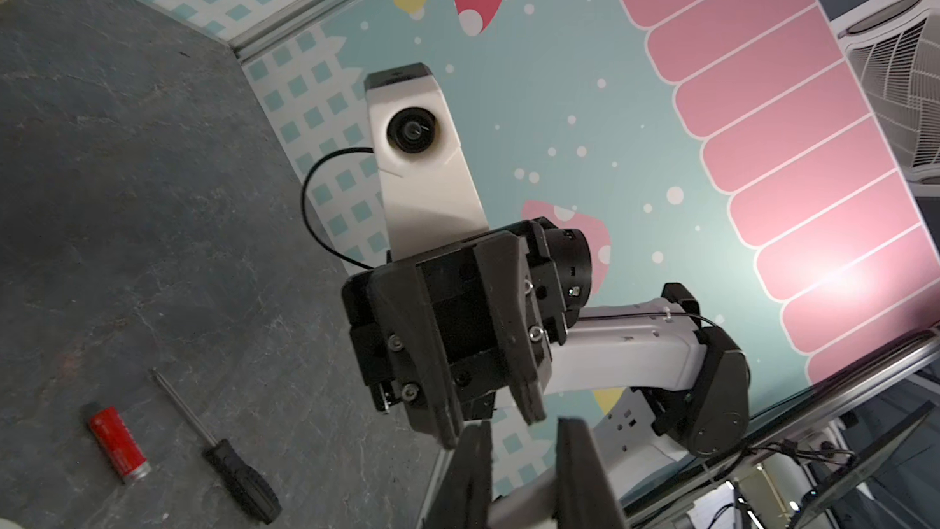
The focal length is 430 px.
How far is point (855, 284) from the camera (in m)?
0.754
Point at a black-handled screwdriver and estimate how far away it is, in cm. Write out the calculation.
Location: (247, 485)
Opposite edges: (153, 376), (275, 519)
Size in pixels = √((275 − 153)² + (519 − 376)²) = 188 px
True size ≈ 14.1 cm
Depth = focal length × true size ÷ size in pixels = 430 × 14.1 ÷ 188 = 32.2 cm
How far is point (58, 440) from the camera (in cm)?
25.1
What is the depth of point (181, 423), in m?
0.324
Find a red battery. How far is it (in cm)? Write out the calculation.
Location: (132, 466)
Opposite edges: (98, 411), (139, 478)
Size in pixels = √((139 − 98)² + (478 − 411)²) = 79 px
True size ≈ 4.7 cm
Depth = focal length × true size ÷ size in pixels = 430 × 4.7 ÷ 79 = 25.6 cm
